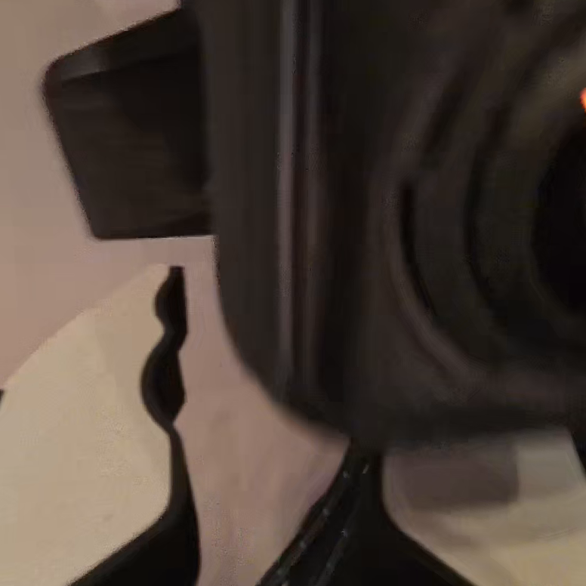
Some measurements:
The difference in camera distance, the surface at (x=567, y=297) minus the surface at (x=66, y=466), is -3 centimetres.
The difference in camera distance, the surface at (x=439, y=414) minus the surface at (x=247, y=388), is -19 centimetres.
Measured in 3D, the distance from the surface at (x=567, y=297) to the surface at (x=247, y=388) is 20 centimetres.
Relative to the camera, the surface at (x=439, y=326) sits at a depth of 4 centimetres.
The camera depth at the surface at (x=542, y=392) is 5 centimetres.
